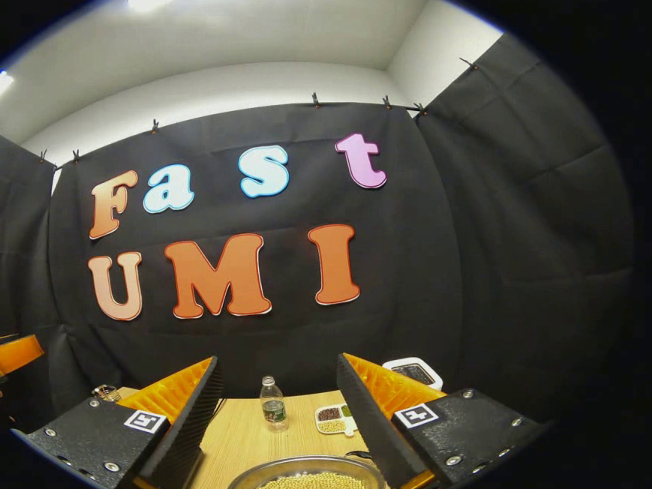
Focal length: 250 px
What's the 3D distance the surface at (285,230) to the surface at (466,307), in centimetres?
78.9 cm.
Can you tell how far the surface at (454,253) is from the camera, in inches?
35.0 in.
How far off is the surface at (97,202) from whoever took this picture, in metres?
0.639 m.
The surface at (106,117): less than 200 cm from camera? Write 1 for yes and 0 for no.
1
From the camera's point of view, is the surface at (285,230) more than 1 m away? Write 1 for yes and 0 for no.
0
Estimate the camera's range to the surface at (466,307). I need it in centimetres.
82.7 cm.
